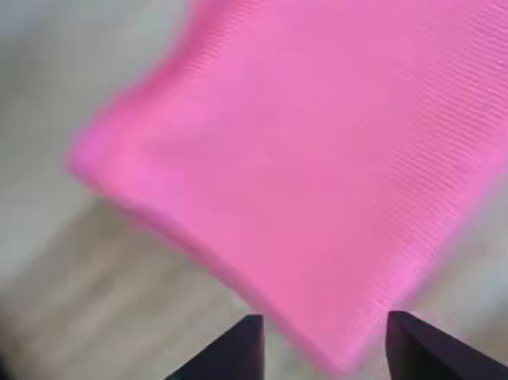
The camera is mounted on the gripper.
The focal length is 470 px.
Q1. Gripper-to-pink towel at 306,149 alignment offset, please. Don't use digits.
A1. left zero centimetres and up three centimetres

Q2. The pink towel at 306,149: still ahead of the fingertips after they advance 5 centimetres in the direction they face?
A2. yes

